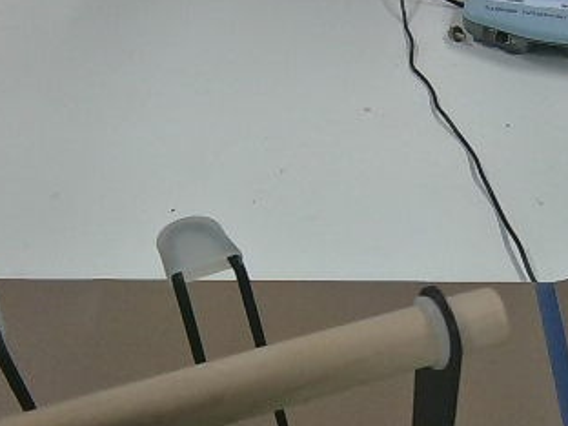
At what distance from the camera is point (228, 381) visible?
0.175m

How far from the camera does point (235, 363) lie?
177 mm

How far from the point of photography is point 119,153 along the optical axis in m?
0.716

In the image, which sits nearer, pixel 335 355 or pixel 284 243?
pixel 335 355

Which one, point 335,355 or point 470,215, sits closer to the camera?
point 335,355

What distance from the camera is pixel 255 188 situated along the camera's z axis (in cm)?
67.5

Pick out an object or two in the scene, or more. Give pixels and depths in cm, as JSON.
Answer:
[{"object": "wooden rod", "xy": [150, 401], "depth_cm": 17.3}]

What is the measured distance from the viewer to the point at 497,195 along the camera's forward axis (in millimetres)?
654

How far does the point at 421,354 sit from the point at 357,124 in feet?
1.845

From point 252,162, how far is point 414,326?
0.524 metres

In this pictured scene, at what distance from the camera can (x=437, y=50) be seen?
0.822 m

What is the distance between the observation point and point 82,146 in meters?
0.727

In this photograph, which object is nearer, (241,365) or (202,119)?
(241,365)

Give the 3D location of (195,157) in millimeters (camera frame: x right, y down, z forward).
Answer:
(-71, -44, 709)

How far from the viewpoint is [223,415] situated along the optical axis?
175 mm

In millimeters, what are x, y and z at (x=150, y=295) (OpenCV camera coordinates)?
(-68, 43, 444)

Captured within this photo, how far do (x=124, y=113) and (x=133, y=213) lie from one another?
0.136 metres

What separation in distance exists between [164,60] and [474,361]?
517 mm
